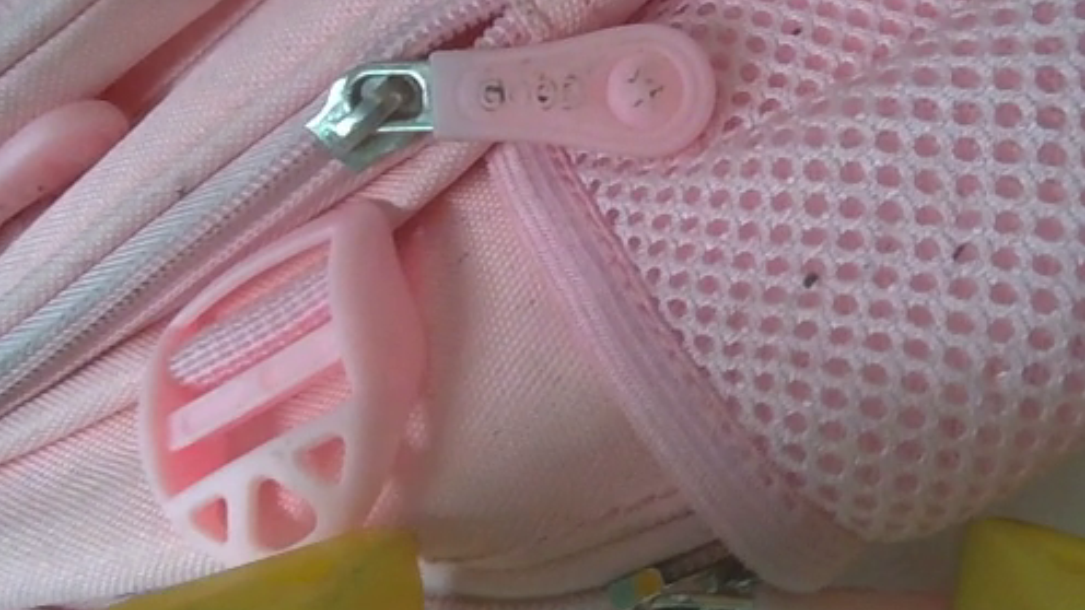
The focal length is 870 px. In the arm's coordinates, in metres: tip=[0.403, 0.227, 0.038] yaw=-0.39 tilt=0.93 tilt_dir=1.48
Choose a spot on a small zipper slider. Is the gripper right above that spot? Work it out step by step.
Small zipper slider: at (692, 591)
Going straight down, the gripper lands at: (692, 573)
Error right in the picture ~ -0.001 m
Error up in the picture ~ -0.002 m
Picture right, in the arm's axes = (cos(yaw), sin(yaw)) = (cos(-0.39), sin(-0.39)) = (0.925, -0.380)
Picture up, in the arm's axes = (-sin(yaw), cos(yaw)) = (0.380, 0.925)
Move = error right * picture right + error up * picture up = -0.001 * (0.925, -0.380) + (-0.002) * (0.380, 0.925) = (-0.002, -0.001) m
New position = tip + move = (0.403, 0.227) + (-0.002, -0.001) = (0.401, 0.226) m
Length of the move = sqrt((-0.002)**2 + (-0.001)**2) = 0.002 m
Lined up (within 0.02 m)? 0.002 < 0.02, so yes
